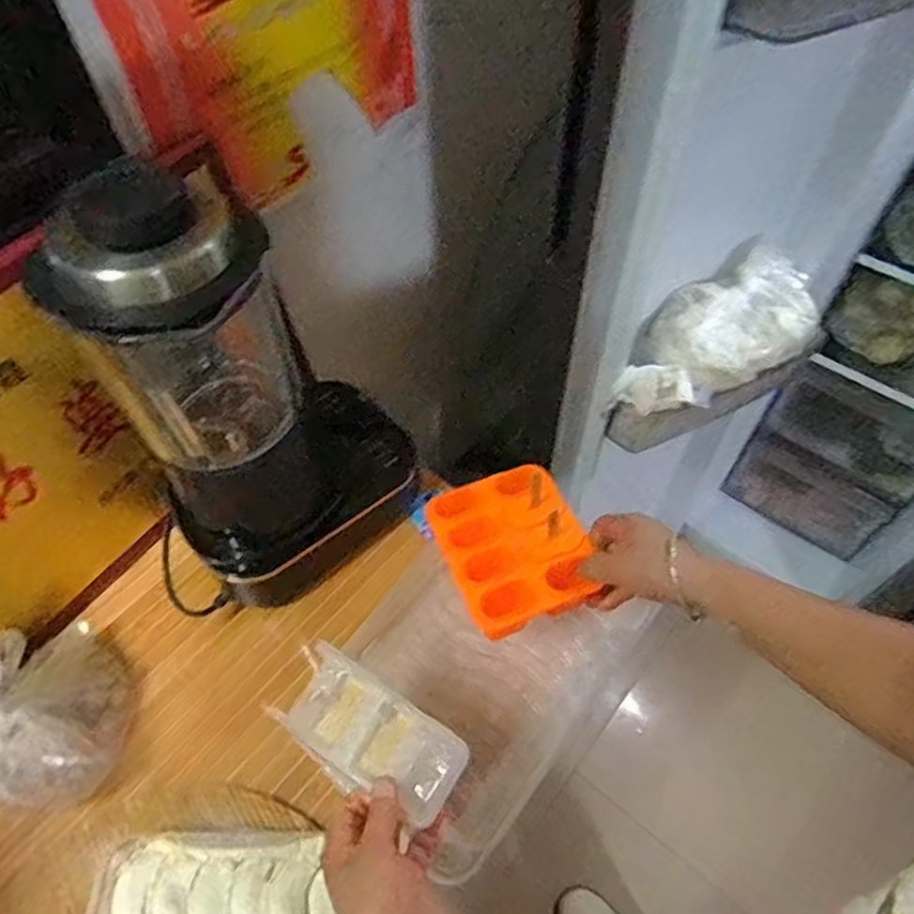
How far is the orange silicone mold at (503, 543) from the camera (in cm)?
58.8
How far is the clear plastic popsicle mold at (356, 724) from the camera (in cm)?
50.2
